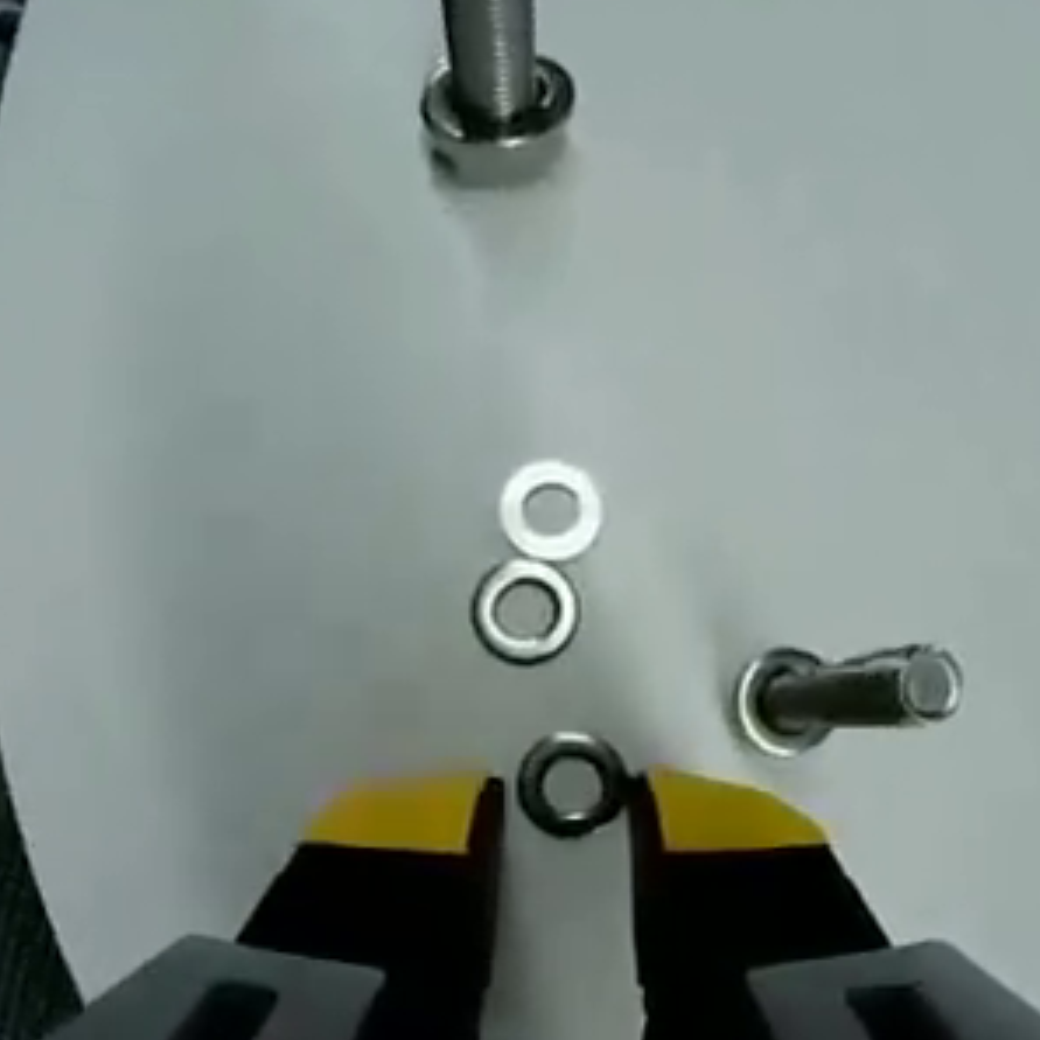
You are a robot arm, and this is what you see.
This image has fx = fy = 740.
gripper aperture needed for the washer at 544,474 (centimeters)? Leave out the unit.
2
